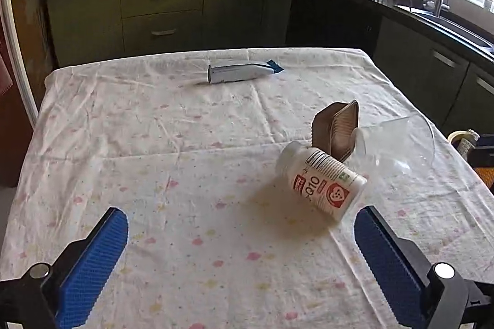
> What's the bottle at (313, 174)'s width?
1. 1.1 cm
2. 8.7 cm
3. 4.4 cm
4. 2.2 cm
3. 4.4 cm
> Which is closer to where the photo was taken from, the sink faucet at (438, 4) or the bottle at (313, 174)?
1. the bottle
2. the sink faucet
1. the bottle
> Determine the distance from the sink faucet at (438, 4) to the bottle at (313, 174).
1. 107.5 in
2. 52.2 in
2. 52.2 in
